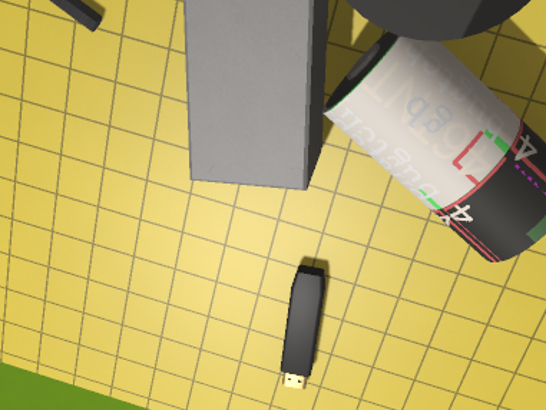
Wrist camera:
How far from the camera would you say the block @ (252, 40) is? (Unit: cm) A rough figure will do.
20 cm
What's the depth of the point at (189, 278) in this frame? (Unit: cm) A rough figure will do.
27 cm
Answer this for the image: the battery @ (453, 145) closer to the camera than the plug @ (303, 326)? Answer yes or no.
Yes
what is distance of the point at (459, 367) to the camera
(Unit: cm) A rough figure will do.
27 cm
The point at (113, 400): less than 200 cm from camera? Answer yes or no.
Yes
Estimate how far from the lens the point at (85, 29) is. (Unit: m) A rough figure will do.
0.24 m
